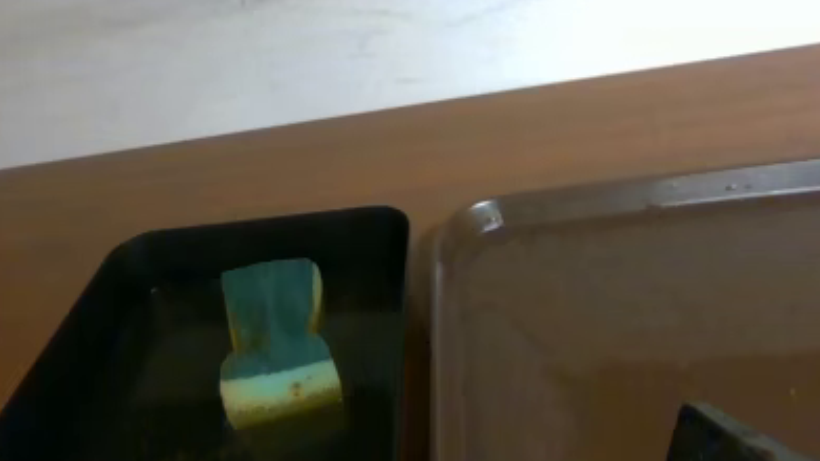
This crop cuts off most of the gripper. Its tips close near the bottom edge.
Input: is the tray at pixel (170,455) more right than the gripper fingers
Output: no
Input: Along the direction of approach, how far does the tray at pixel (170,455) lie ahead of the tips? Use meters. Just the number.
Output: 0.165
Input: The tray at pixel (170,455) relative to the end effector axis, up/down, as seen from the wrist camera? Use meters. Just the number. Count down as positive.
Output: +0.176
